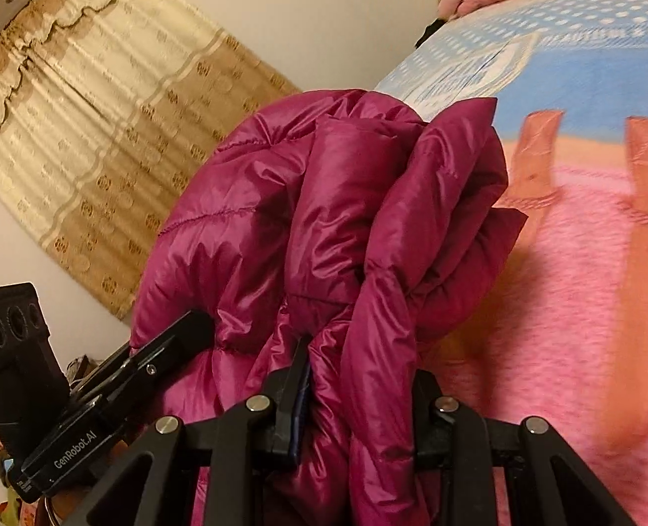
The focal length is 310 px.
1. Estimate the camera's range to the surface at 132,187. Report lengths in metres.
1.21
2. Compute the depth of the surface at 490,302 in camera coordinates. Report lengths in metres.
0.18
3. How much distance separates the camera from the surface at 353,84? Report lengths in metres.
1.62
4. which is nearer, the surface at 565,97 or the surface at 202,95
surface at 565,97
